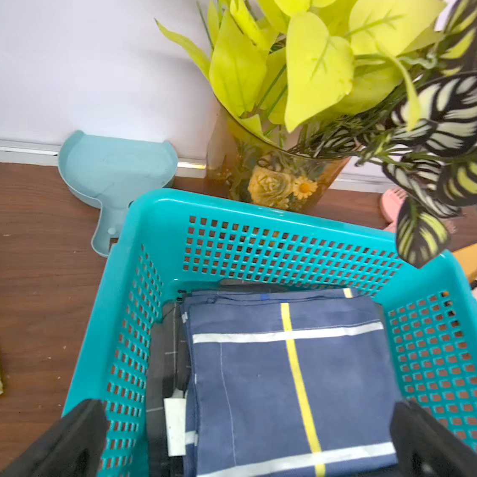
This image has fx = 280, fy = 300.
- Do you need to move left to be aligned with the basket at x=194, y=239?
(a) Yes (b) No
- (a)
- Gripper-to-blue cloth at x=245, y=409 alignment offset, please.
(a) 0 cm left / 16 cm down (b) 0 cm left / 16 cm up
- (a)
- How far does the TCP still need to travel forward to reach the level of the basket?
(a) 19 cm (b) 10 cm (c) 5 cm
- (a)
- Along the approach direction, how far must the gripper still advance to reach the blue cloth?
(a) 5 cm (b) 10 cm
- (b)
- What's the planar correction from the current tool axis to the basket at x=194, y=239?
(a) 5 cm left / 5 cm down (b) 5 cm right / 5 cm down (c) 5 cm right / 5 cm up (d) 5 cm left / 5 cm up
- (a)
